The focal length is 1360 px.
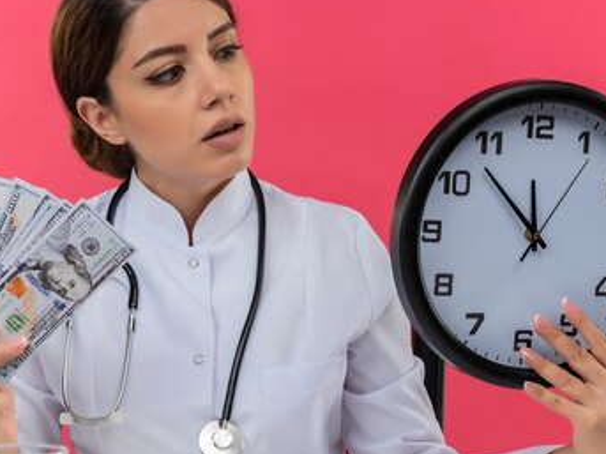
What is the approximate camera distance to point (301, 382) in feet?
6.64

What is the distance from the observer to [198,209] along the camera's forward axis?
2.13 meters

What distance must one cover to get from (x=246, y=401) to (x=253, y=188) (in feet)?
1.15

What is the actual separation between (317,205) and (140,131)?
31 cm

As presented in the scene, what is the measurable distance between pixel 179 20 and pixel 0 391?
2.06 feet

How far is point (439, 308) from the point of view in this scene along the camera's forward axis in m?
1.61

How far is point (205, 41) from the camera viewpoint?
6.67 feet

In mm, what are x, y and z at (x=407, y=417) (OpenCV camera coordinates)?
(157, 288, 2049)

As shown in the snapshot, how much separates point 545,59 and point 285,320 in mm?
1706

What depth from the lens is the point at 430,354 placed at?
2.11 m

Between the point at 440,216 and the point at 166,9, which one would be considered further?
the point at 166,9

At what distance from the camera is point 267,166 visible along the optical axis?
344cm

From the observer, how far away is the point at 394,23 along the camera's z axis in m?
3.50

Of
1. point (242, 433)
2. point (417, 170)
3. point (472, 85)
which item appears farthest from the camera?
point (472, 85)

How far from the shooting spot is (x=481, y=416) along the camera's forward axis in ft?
11.7

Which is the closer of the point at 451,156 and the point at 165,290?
the point at 451,156

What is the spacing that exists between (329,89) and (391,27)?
226 millimetres

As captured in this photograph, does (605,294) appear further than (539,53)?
No

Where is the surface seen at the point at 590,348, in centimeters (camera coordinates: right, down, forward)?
(34, 15, 161)

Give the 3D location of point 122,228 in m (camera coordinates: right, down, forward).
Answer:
(-0.28, 0.00, 2.13)

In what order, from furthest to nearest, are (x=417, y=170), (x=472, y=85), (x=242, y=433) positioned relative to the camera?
(x=472, y=85) > (x=242, y=433) > (x=417, y=170)

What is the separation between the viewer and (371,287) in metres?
2.10

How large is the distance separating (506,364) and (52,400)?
0.77 metres
